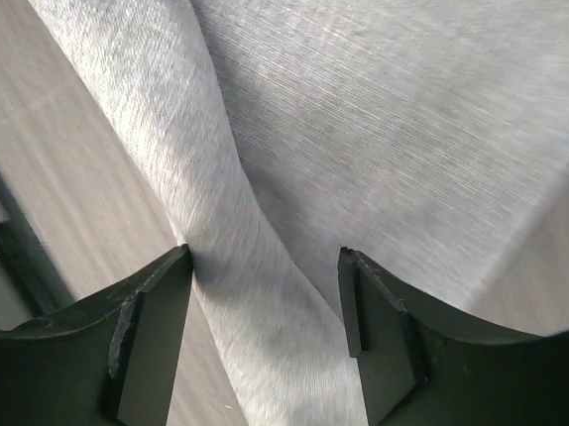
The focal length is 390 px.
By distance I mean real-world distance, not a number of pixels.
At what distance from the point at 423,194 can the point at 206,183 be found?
87mm

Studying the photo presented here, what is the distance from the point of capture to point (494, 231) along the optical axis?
0.516 feet

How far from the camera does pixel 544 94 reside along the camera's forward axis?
138 mm

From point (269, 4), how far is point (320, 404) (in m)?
0.168

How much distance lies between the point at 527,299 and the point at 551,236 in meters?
0.029

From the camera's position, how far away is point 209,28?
154 millimetres

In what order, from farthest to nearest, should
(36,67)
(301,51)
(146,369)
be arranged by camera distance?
(36,67) → (301,51) → (146,369)

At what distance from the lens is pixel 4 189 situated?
0.206 meters

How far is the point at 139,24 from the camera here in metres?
0.135

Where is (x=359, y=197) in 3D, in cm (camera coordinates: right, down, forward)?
(3.1, -0.6, 16.4)

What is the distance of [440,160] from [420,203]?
0.019 m

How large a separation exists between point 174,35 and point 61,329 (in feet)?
0.360

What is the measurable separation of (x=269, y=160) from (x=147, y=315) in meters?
0.090

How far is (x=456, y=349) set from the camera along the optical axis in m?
0.060

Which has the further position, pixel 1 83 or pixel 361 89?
pixel 1 83

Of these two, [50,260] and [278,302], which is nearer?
[278,302]

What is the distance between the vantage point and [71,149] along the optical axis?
18.7 cm

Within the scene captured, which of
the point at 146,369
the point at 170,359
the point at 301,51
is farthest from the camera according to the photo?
the point at 301,51

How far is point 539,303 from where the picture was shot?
0.536 feet

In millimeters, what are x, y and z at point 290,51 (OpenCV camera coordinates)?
(2, -63, 151)

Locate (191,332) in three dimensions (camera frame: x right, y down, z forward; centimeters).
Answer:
(-5.0, 6.5, 20.9)

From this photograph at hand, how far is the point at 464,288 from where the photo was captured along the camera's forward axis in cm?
16.8

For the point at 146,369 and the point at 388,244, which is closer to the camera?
the point at 146,369
